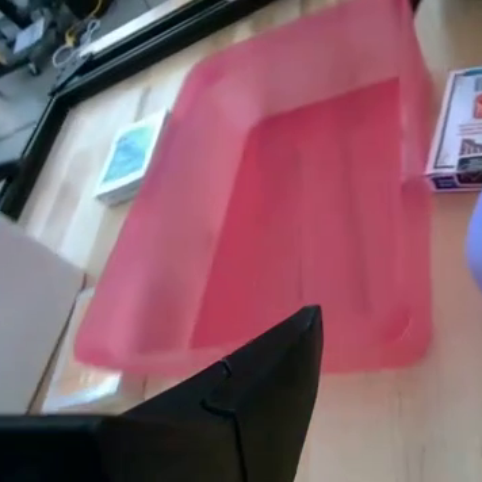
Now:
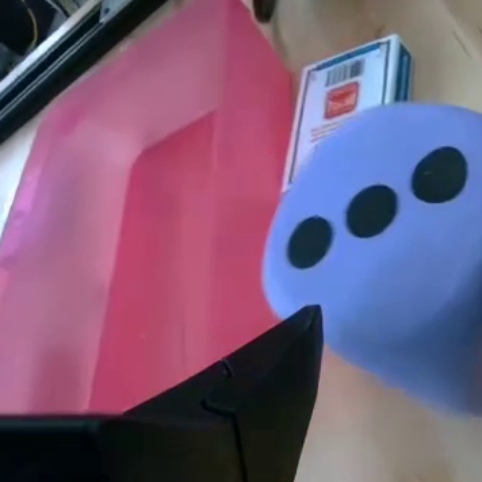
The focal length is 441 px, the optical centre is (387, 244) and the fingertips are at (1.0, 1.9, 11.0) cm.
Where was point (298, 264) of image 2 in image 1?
out of view
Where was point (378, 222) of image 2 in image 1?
out of view
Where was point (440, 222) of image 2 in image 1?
out of view
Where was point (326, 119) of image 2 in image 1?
[476, 119]
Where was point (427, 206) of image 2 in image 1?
out of view
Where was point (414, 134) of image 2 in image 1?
out of view
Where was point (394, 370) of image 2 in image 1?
out of view
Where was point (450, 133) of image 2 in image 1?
out of view
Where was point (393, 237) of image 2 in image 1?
out of view
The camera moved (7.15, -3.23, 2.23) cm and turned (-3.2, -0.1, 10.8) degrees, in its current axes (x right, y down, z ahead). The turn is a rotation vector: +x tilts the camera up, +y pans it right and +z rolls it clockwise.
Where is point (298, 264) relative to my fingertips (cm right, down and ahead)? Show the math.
In image 1: out of view, so can't triangulate
Depth by eye ≈ 13.0 cm
Right of the camera = (x − centre x) × depth ÷ focal length = (298 − 387) × 13.0 ÷ 441 = -2.6 cm
Down from the camera = (y − centre y) × depth ÷ focal length = (264 − 244) × 13.0 ÷ 441 = 0.6 cm
Offset = (right, down, depth) − fingertips = (-2.6, 0.6, 13.0) − (1.0, 1.9, 11.0) = (-3.6, -1.3, 2.0) cm
Between the fingers? no
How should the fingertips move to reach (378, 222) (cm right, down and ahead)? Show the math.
In image 1: out of view, so can't triangulate
Depth by eye ≈ 12.1 cm
Right of the camera = (x − centre x) × depth ÷ focal length = (378 − 387) × 12.1 ÷ 441 = -0.2 cm
Down from the camera = (y − centre y) × depth ÷ focal length = (222 − 244) × 12.1 ÷ 441 = -0.6 cm
Offset = (right, down, depth) − fingertips = (-0.2, -0.6, 12.1) − (1.0, 1.9, 11.0) = (-1.2, -2.5, 1.1) cm
Between the fingers? no
